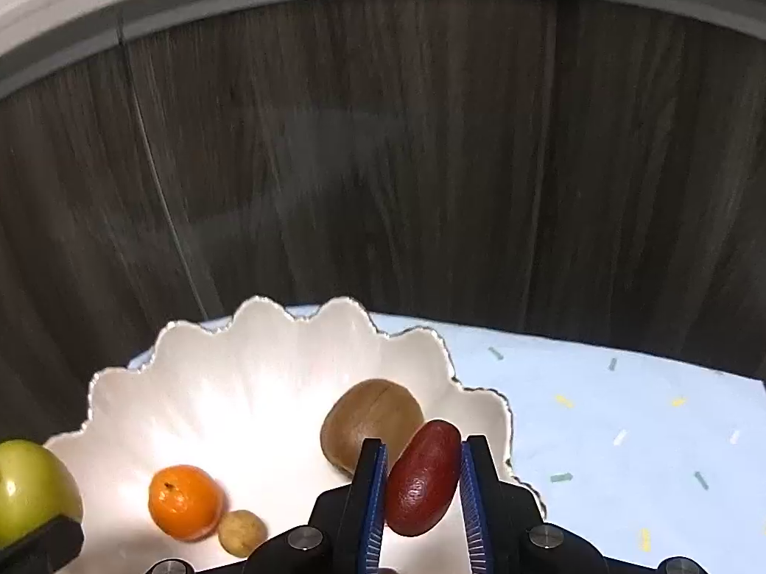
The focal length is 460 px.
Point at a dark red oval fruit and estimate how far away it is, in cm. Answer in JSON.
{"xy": [425, 474], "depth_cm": 11.2}
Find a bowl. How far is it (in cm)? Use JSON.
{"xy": [237, 401], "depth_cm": 29.3}
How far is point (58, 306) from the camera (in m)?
0.361
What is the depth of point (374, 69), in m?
0.379
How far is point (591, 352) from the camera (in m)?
0.346
